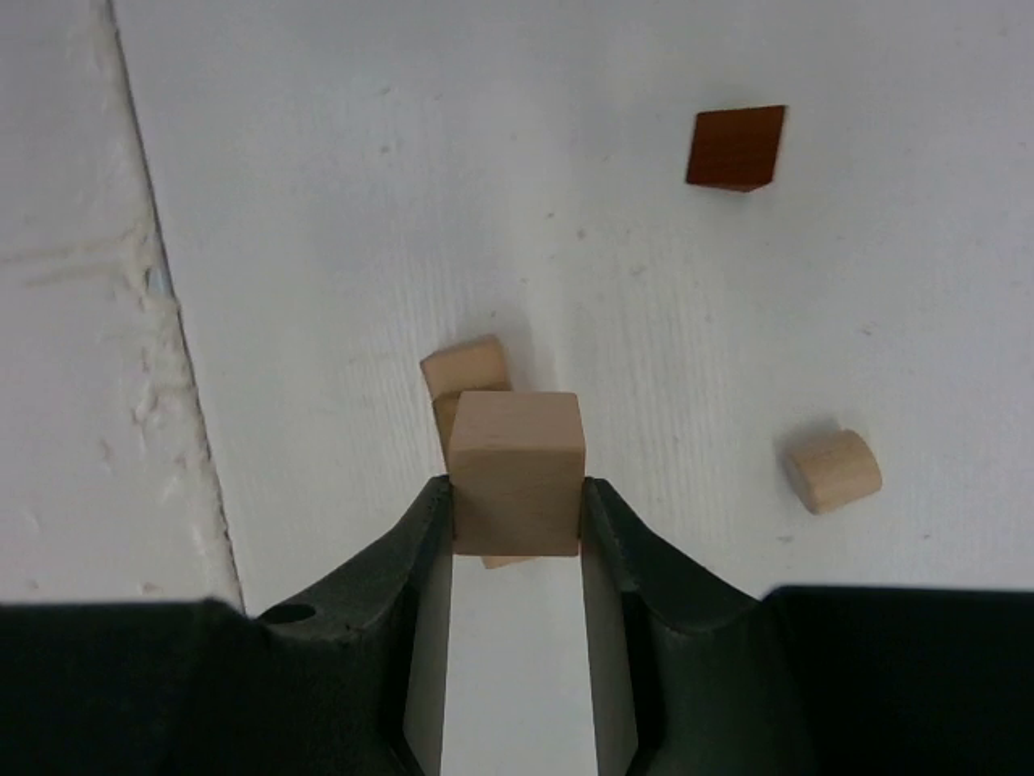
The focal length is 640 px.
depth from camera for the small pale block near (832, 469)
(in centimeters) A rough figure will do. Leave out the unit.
26

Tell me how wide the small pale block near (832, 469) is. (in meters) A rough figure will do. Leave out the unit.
0.03

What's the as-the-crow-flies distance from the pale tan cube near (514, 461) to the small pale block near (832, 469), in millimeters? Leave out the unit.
182

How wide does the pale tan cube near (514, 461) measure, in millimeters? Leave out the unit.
29

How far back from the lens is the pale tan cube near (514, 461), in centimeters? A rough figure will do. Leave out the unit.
14

